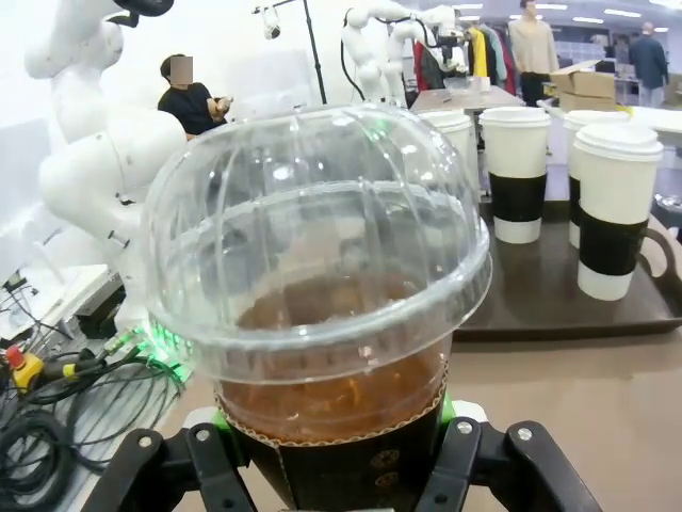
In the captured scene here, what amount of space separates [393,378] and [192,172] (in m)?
0.067

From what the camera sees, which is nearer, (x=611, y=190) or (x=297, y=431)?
(x=297, y=431)

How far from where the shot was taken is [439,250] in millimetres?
82

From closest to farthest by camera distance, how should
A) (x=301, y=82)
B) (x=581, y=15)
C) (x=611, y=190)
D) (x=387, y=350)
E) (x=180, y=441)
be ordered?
(x=387, y=350) < (x=180, y=441) < (x=611, y=190) < (x=301, y=82) < (x=581, y=15)

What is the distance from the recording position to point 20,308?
71.9cm

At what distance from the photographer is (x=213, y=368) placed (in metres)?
0.078

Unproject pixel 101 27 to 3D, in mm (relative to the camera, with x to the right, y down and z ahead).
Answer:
(-455, -452, 527)

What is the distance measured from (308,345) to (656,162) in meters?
0.348

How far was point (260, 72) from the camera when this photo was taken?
6.465 ft

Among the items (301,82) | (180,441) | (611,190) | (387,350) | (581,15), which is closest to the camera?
(387,350)

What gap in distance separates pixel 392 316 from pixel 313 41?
95.09 inches

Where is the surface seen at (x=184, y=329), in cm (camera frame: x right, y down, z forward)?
(-3.4, 1.4, 7.8)

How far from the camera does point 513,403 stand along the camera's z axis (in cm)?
26.9

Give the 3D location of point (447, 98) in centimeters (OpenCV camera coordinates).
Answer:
(61.2, -97.1, 204.4)

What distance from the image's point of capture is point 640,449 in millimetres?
195

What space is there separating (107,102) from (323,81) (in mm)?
1940

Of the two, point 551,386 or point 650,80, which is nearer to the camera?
point 551,386

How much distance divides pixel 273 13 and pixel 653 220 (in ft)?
7.612

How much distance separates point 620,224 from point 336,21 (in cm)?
227.9

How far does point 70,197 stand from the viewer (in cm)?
44.1

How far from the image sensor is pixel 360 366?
75mm

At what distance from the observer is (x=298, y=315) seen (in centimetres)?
7.8

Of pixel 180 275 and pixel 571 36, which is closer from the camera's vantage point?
pixel 180 275
